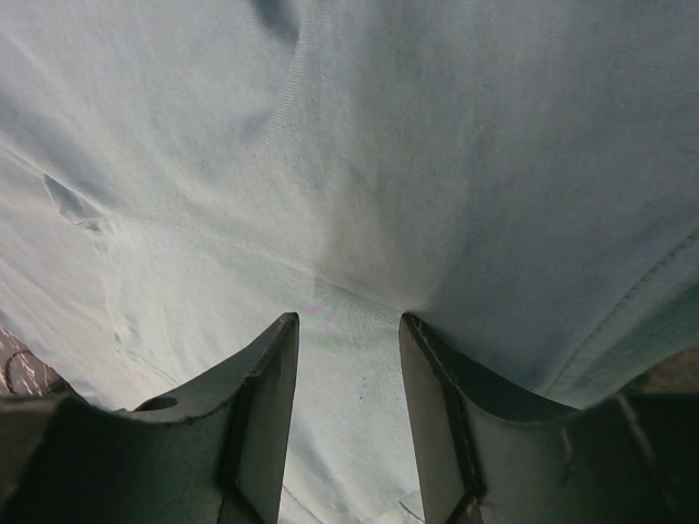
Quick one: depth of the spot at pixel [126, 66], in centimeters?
approximately 16.5 centimeters
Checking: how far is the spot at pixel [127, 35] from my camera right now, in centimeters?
approximately 15.7 centimeters
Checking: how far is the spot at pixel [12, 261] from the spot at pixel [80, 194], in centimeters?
approximately 16.7 centimeters
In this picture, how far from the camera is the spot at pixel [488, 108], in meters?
approximately 0.105 meters
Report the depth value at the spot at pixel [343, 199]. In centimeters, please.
approximately 14.1 centimeters
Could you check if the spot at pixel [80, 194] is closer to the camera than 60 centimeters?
yep
